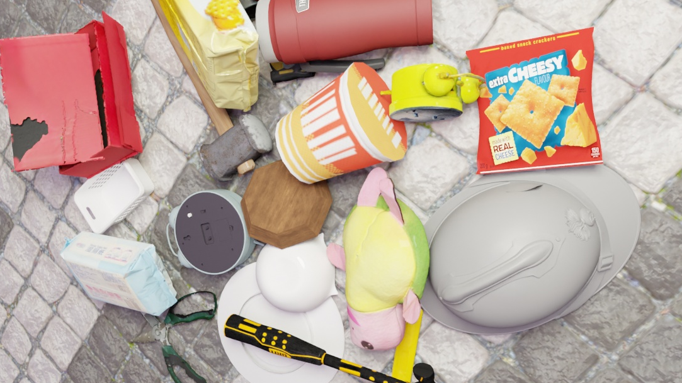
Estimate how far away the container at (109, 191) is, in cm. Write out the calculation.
Endpoints: (82, 215), (147, 172)
Real size ≈ 12.3 cm
Size in pixels = √((147 − 82)² + (215 − 172)²) = 78 px
Focal length ≈ 580 px
Distance from the camera = focal length × real size ÷ size in pixels = 580 × 12.3 ÷ 78 = 91.5 cm
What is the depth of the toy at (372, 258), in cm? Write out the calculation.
Endpoints: (359, 191), (402, 339)
Real size ≈ 18.7 cm
Size in pixels = √((402 − 359)² + (339 − 191)²) = 154 px
Distance from the camera = focal length × real size ÷ size in pixels = 580 × 18.7 ÷ 154 = 70.4 cm
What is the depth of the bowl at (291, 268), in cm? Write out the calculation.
Endpoints: (257, 284), (334, 268)
Real size ≈ 10.8 cm
Size in pixels = √((334 − 257)² + (284 − 268)²) = 79 px
Distance from the camera = focal length × real size ÷ size in pixels = 580 × 10.8 ÷ 79 = 79.3 cm
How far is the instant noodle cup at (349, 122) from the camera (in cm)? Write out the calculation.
Endpoints: (277, 150), (390, 98)
Real size ≈ 15.2 cm
Size in pixels = √((390 − 277)² + (150 − 98)²) = 124 px
Distance from the camera = focal length × real size ÷ size in pixels = 580 × 15.2 ÷ 124 = 71.1 cm
